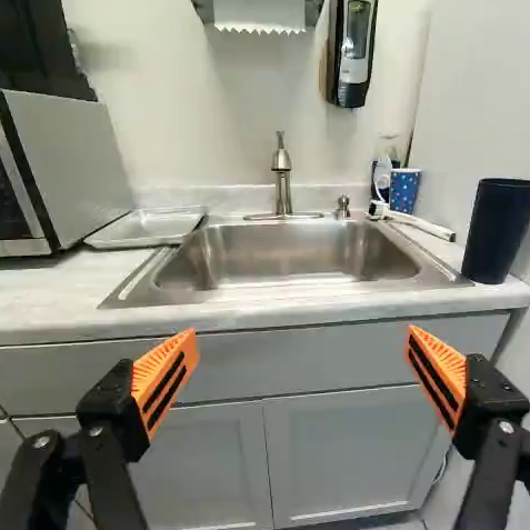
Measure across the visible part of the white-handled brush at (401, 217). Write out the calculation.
True size ~ 25.3 cm
Endpoints: (369, 208), (453, 232)
Apparent size = sqrt((453 - 369)**2 + (232 - 208)**2) = 87 px
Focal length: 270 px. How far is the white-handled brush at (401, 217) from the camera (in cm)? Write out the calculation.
Depth = focal length * true size / apparent size = 270 * 25.3 / 87 = 78.5 cm
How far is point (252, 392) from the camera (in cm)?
48.6
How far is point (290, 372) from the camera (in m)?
0.474
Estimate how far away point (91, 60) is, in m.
0.723
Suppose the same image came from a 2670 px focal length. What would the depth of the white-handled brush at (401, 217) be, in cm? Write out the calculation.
Depth = focal length * true size / apparent size = 2670 * 25.3 / 87 = 776.4 cm
